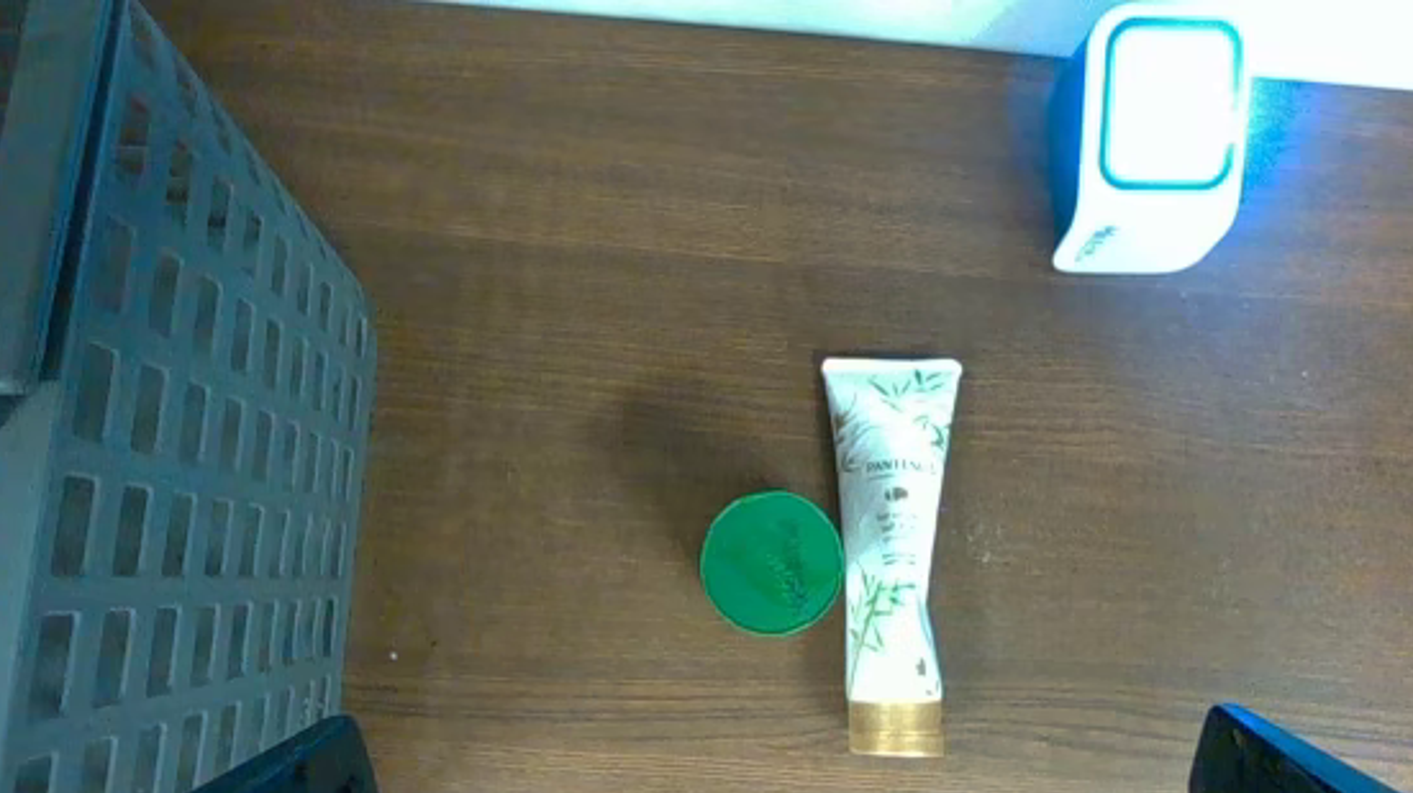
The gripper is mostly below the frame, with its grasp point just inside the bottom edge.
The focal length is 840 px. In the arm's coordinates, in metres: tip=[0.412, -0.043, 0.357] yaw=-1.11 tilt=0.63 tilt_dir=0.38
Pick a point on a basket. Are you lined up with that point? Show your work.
Basket: at (175, 350)
Where the gripper would land if it went straight down: (745, 640)
Gap right in the picture ≈ -0.180 m
Gap up in the picture ≈ 0.093 m
Picture right, in the arm's axes = (cos(yaw), sin(yaw)) = (cos(-1.11), sin(-1.11)) = (0.445, -0.896)
Picture up, in the arm's axes = (-sin(yaw), cos(yaw)) = (0.896, 0.445)
Move = gap right × picture right + gap up × picture up = -0.180 × (0.445, -0.896) + 0.093 × (0.896, 0.445) = (0.003, 0.203) m
Target = tip + move = (0.412, -0.043) + (0.003, 0.203) = (0.415, 0.160) m
Length of the move = √(0.003² + 0.203²) = 0.203 m
Lined up (within 0.02 m)? 0.203 ≥ 0.02, so no
